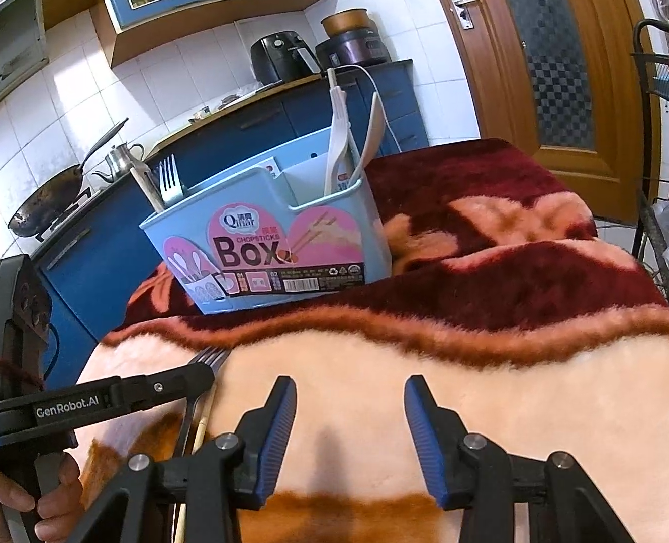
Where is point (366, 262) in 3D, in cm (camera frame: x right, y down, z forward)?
(2.2, -0.6, 21.5)

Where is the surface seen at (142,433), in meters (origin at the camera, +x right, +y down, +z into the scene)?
(-0.146, 0.115, 0.174)

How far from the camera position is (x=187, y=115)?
3.612ft

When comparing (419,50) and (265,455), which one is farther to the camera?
(419,50)

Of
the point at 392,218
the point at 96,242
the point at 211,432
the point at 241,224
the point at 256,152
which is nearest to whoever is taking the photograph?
the point at 211,432

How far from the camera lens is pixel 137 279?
69.2 cm

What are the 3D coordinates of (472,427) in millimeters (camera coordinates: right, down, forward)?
(58, 65, 109)

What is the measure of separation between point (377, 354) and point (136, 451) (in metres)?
0.187

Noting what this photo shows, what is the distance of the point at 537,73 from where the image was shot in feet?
2.672

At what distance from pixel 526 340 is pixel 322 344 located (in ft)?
0.384

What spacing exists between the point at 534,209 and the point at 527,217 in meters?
0.012

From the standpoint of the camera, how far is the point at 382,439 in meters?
0.120

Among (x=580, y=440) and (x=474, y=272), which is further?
(x=474, y=272)

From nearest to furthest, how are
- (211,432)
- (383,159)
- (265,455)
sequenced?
1. (265,455)
2. (211,432)
3. (383,159)

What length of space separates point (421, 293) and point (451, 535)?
5.47 inches

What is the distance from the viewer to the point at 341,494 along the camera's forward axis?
10.5 cm

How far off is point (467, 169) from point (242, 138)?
0.702m

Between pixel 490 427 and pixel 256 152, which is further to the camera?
pixel 256 152

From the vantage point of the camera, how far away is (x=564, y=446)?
0.082 m

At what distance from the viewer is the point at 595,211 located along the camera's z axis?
0.963 m

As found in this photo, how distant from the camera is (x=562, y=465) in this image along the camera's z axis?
53 millimetres

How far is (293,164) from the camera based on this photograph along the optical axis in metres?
0.236

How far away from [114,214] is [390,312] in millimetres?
751
